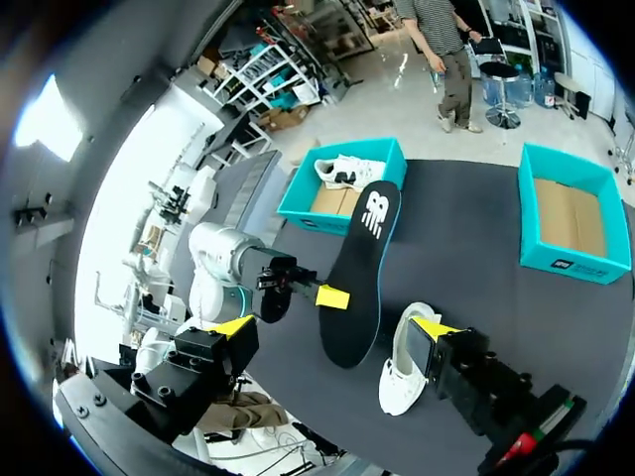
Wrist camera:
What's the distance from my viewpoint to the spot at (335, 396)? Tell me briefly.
About 49.1 centimetres from the camera.

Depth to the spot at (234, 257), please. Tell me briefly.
Roughly 32.3 centimetres from the viewpoint.

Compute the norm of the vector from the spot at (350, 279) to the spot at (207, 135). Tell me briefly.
Estimated: 485.3 centimetres.

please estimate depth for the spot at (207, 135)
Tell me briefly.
It's roughly 346.8 centimetres from the lens.

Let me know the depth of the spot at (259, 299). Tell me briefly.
The spot at (259, 299) sits about 29.5 centimetres away.

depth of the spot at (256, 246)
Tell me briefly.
I'd say 35.6 centimetres.

